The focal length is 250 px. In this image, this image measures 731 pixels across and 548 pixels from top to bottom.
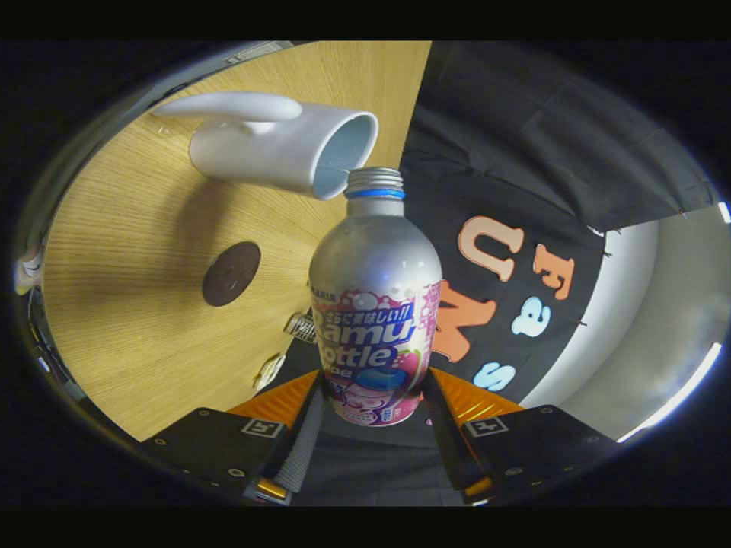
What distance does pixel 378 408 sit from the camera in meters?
0.114

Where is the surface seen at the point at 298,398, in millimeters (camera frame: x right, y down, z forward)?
(-33, 69, 102)

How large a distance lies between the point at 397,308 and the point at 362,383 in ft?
0.163

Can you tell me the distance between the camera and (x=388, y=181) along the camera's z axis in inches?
3.94

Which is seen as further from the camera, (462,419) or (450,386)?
(450,386)

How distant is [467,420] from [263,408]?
89 mm

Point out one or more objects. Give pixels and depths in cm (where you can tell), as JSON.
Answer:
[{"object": "aluminium juice bottle", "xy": [375, 304], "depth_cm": 9.6}, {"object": "dark round coaster", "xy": [230, 274]}, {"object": "white mug", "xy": [281, 148]}, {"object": "wooden table", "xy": [126, 259]}]

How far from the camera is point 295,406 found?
9.4 cm

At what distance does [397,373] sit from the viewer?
108mm

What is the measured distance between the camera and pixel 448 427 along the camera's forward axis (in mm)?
76

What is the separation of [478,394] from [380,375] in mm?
51

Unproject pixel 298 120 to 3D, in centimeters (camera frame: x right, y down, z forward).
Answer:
(-3.2, -8.5, 9.2)

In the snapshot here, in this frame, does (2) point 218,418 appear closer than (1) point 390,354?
Yes

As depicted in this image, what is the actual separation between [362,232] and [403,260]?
0.069 ft

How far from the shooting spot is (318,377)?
0.417 ft

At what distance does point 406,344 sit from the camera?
104 mm

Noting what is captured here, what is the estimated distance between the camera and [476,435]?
0.061 metres

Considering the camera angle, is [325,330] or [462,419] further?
[325,330]
